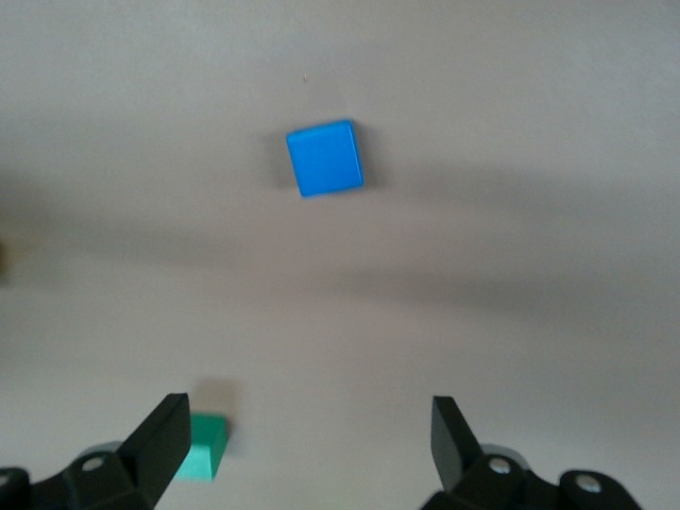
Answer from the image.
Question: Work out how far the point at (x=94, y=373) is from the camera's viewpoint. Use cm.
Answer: Depth: 45.7 centimeters.

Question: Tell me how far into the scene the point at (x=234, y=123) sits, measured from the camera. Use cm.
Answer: 35.0 centimeters or so.

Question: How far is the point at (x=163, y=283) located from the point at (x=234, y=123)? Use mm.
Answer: roughly 176 millimeters

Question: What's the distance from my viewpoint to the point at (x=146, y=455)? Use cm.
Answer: About 11.6 centimeters.

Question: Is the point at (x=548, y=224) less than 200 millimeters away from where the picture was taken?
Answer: No

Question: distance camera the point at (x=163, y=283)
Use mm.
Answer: The depth is 410 millimeters.

